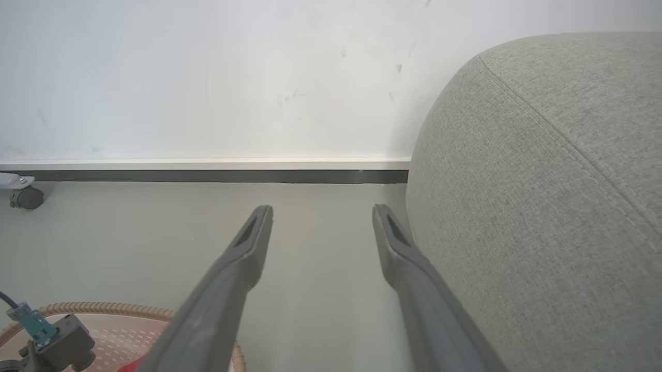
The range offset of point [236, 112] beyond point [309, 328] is 9.9 centimeters.
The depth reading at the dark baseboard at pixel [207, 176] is 59.5 centimeters.
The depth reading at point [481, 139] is 20.3 centimeters.
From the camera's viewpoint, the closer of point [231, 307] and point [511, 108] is point [231, 307].
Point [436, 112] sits 29.2 centimeters from the camera.
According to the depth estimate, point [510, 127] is 17.8 centimeters from the camera.
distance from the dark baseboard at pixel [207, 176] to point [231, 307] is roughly 59.6 centimeters
